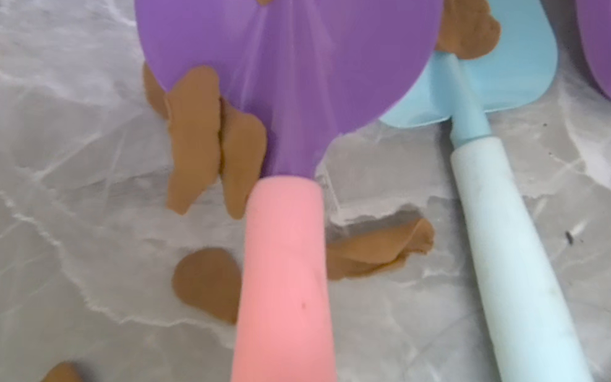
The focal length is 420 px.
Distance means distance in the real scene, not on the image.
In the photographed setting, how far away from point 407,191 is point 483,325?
0.173ft

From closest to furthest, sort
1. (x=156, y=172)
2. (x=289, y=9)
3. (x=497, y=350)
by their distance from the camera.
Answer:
(x=289, y=9), (x=497, y=350), (x=156, y=172)

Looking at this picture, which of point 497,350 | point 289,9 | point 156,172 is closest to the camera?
point 289,9

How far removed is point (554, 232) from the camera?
6.29 inches

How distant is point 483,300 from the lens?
0.14m

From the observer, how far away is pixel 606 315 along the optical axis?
0.511 feet

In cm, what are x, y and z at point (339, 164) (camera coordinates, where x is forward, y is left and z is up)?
(15.9, -1.2, 0.9)

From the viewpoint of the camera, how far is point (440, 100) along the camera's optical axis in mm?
160

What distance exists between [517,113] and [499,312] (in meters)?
0.07

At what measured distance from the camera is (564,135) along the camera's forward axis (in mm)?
167

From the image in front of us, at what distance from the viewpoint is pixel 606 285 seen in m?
0.16

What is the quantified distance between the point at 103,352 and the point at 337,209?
98 mm

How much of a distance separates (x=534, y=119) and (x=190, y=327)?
14.8 cm

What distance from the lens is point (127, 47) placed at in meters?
0.16

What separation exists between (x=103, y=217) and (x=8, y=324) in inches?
1.94

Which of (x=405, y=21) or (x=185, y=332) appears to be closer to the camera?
(x=405, y=21)

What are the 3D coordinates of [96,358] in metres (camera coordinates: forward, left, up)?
(0.141, 0.076, -0.056)

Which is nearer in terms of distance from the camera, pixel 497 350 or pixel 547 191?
pixel 497 350

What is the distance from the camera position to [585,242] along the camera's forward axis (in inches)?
6.30

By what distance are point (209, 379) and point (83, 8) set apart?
0.14 metres

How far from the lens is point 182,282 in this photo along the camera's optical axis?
0.478 feet

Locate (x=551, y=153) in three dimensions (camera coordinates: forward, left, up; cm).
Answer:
(16.5, -9.2, 1.3)

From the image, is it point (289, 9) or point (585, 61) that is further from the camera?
point (585, 61)
